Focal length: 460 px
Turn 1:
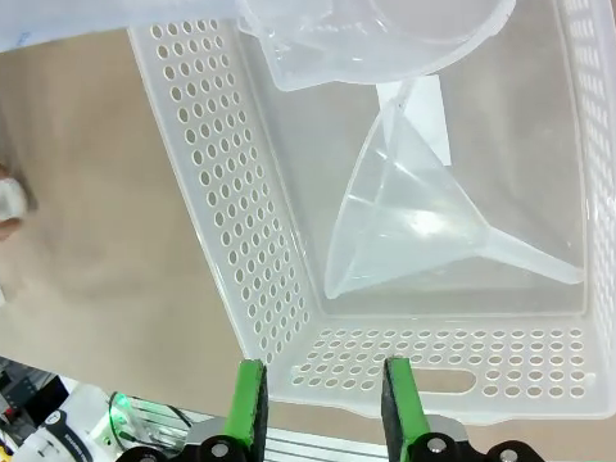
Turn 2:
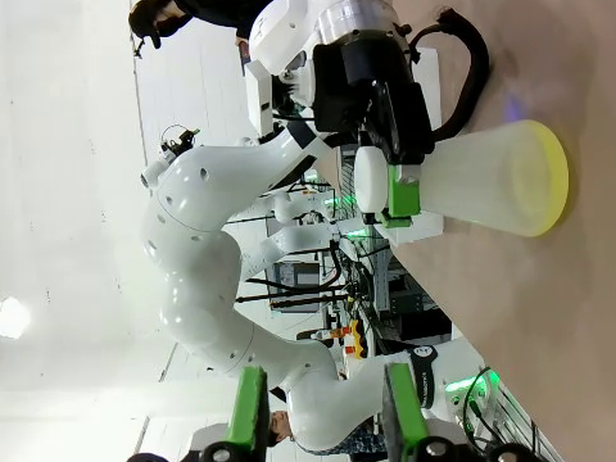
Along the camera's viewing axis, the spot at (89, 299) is 458.3cm out.
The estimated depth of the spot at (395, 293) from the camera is 200.5cm.
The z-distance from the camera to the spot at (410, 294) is 200.9cm.
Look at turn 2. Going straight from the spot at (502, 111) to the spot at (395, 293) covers 162.0cm.
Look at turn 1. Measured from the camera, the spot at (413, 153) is 25.9cm away.
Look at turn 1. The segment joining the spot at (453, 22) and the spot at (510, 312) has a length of 17.6cm.
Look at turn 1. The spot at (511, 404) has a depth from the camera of 21.2cm.
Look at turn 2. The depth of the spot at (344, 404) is 78.1cm.
